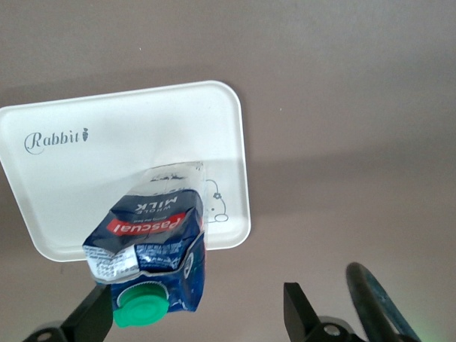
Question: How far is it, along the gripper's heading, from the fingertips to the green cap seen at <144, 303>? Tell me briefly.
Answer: About 1.4 centimeters, forward only.

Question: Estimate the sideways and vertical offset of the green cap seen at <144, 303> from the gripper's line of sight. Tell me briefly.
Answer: Adjust 3.4 centimeters left and 1.7 centimeters down.

